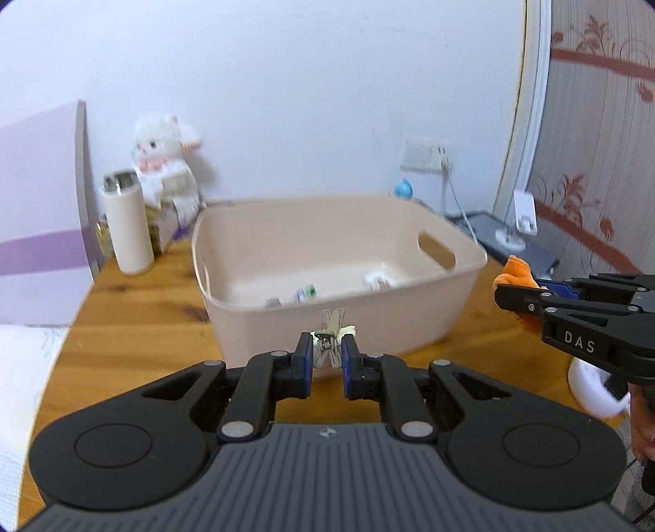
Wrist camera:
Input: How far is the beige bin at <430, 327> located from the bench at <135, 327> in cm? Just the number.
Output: 35.0
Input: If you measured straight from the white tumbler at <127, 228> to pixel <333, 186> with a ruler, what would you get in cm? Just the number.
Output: 50.2
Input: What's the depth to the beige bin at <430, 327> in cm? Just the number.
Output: 30.8
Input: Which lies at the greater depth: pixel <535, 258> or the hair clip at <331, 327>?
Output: pixel <535, 258>
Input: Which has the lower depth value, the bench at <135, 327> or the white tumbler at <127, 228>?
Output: bench
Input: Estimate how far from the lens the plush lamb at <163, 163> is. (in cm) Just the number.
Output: 50.2
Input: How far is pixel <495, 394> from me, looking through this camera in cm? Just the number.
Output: 7.4
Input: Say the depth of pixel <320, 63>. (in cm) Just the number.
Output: 57.1
